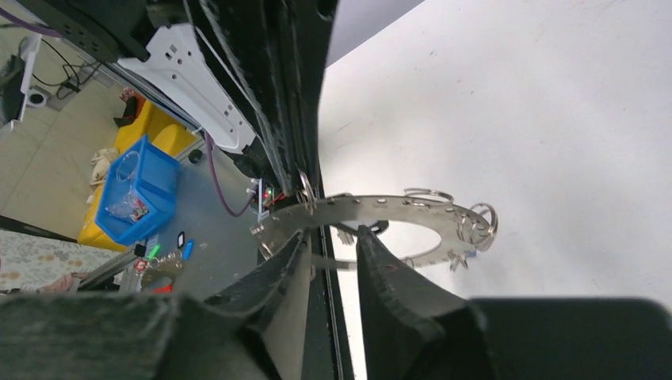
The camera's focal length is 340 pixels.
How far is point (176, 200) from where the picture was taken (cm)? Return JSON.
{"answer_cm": 85.7}
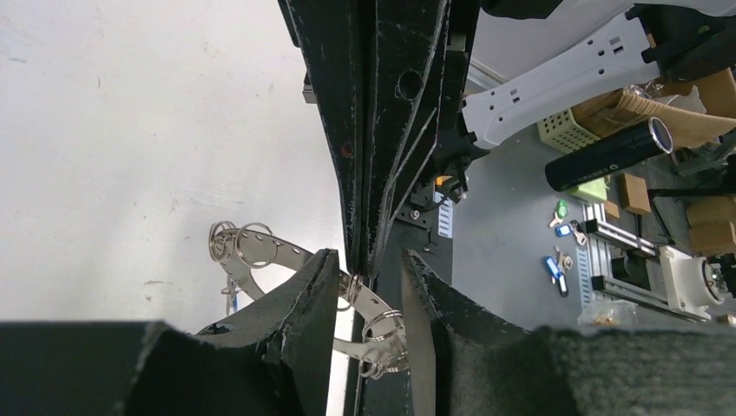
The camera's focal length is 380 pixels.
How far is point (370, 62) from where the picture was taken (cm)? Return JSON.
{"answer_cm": 13.2}
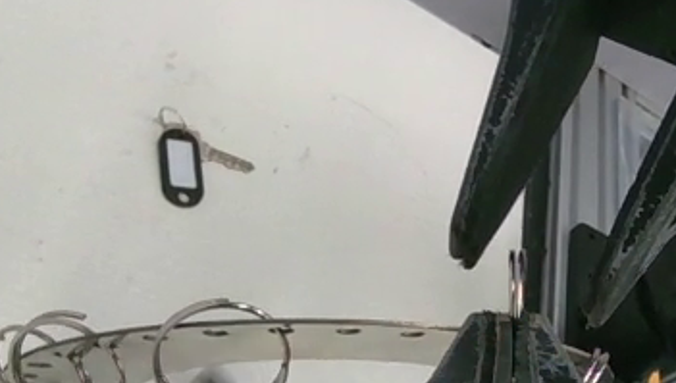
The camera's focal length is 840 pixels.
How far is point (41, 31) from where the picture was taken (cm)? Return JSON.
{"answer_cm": 49.8}
